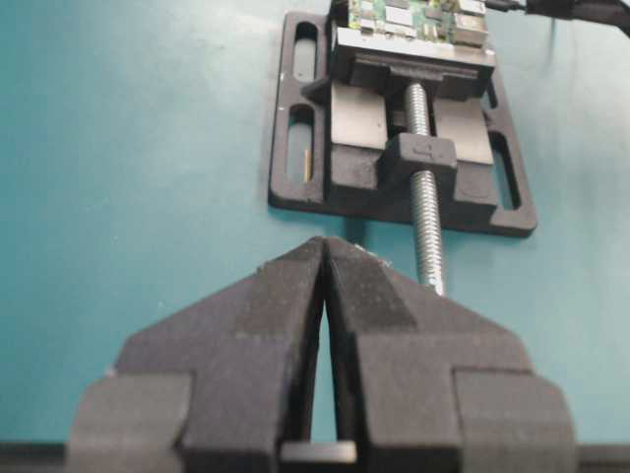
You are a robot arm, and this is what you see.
1. How far does the spot at (593, 137) sit from the spot at (279, 162)? Answer in m.
0.244 m
2. distance from camera to the spot at (357, 207)? Answer in m.
0.368 m
3. What's the straight distance from the spot at (533, 199) over to the spot at (357, 207)? Answer in m.
0.117 m
4. How far from the camera would you say the spot at (88, 220) is? Answer in m.
0.341 m
5. Which one is less deep in the scene, the spot at (279, 162) or the spot at (65, 327)?
the spot at (65, 327)
6. Say the depth of the spot at (318, 40). Answer in m.
0.477 m
